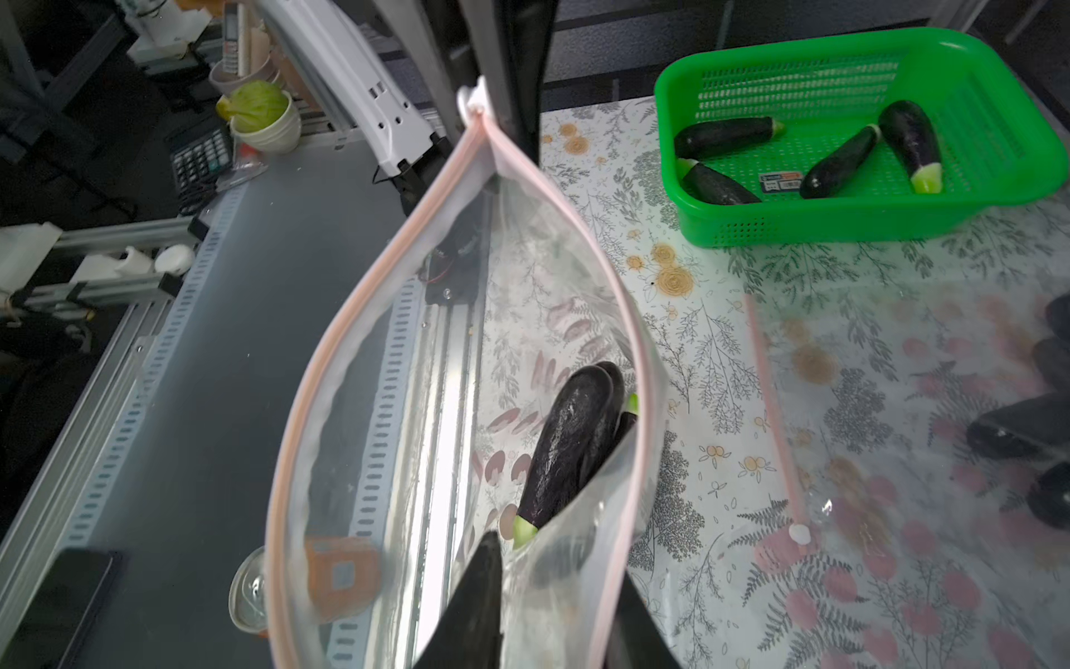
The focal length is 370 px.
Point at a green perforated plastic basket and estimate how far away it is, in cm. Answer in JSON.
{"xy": [822, 85], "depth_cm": 50.8}
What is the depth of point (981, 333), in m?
0.394
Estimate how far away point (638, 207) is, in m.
0.534
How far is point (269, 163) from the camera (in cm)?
70.7
